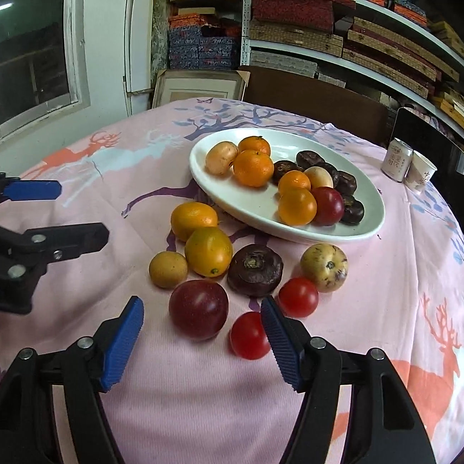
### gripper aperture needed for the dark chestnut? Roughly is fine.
~0.04 meters

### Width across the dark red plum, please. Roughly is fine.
~0.04 meters

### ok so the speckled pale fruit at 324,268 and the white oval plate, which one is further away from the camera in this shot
the white oval plate

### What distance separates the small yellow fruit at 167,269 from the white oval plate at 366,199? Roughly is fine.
~0.26 meters

